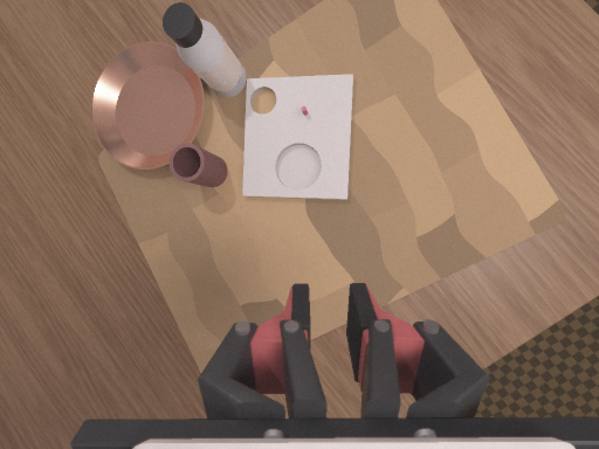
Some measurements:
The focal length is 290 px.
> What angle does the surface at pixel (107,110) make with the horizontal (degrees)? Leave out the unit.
40
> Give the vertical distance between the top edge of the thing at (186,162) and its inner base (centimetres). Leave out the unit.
4.9
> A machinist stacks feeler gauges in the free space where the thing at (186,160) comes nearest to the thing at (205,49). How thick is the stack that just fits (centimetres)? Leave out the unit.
7.0
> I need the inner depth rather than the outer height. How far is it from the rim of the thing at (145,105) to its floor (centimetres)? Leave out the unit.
1.6
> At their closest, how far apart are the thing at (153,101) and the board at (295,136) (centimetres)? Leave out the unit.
4.7
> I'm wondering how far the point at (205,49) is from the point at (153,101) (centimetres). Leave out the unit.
13.5
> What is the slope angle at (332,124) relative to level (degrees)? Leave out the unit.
0
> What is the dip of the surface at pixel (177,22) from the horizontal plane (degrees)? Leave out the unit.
0
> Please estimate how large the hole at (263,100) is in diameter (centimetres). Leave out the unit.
3.1
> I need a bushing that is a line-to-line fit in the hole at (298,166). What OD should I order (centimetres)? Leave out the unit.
5.2
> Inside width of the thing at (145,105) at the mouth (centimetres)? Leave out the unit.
14.7
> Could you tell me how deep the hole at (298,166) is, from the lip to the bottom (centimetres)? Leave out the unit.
0.8
